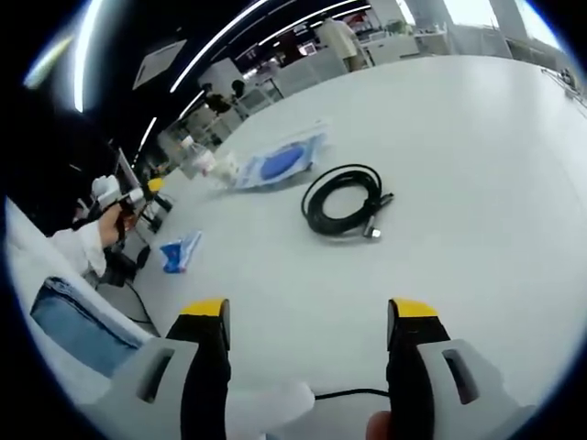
Q: Which lies at the greater depth: the spot at pixel (400, 338) or the spot at pixel (328, 152)?
A: The spot at pixel (328, 152) lies farther out.
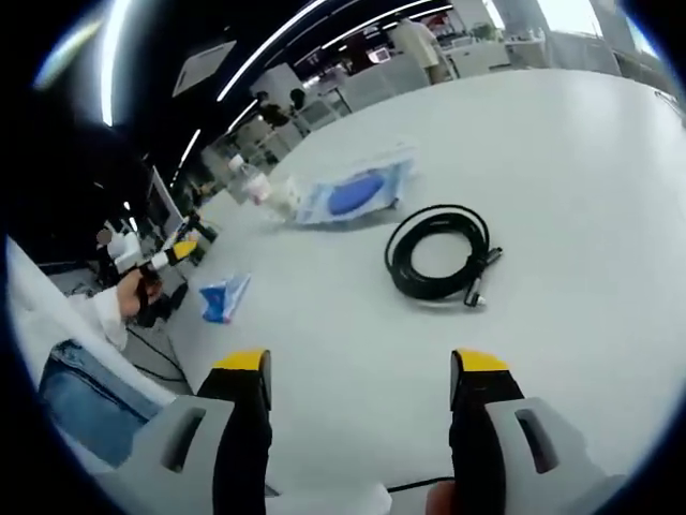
Q: Which lies at the greater depth: the spot at pixel (481, 341) or the spot at pixel (312, 161)?
A: The spot at pixel (312, 161) lies farther out.
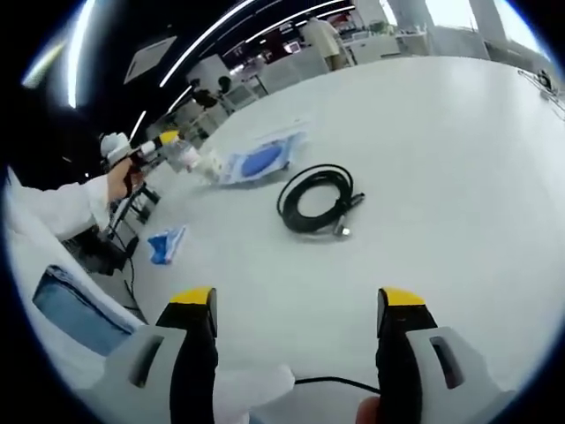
Q: Which lies at the greater depth: the spot at pixel (227, 238) or the spot at pixel (340, 295)?
A: The spot at pixel (227, 238) lies farther out.
